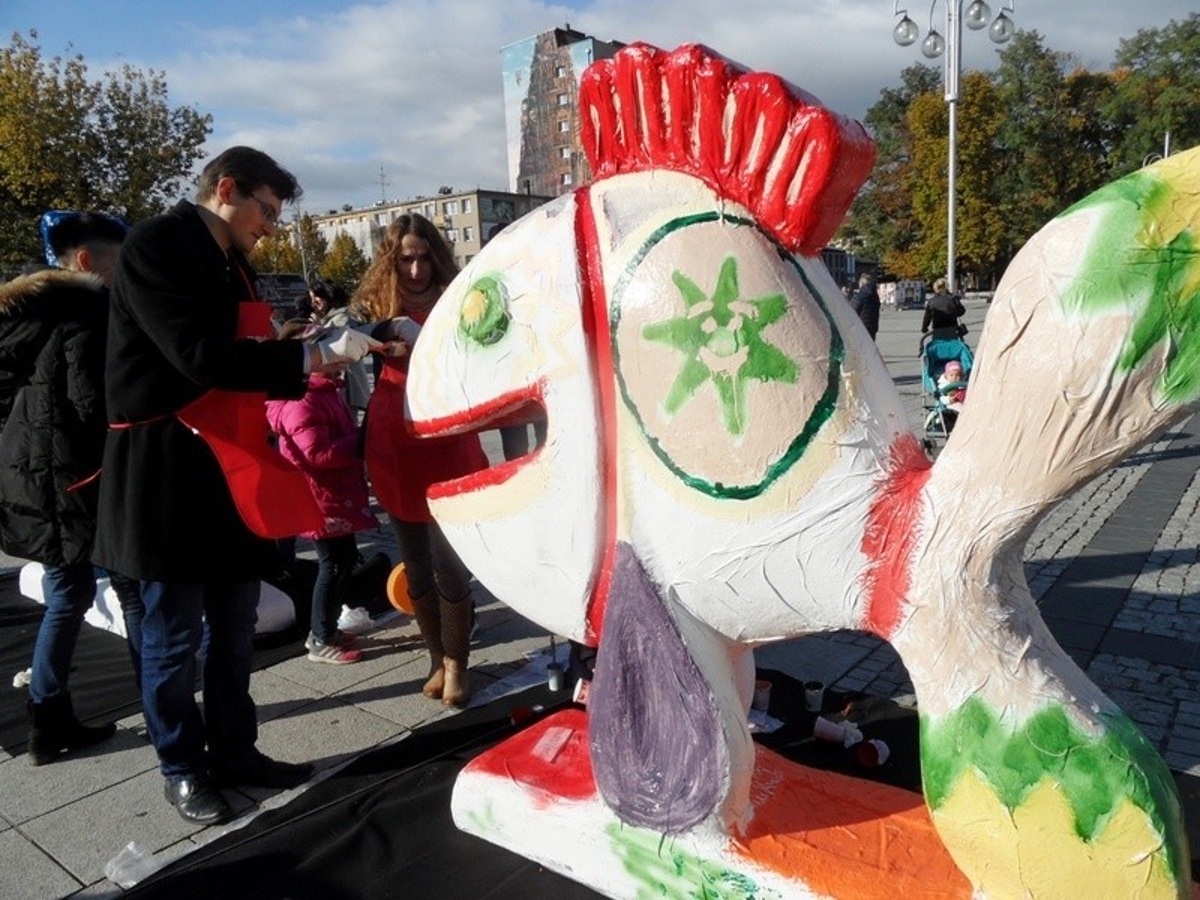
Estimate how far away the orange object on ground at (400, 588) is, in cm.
384.2
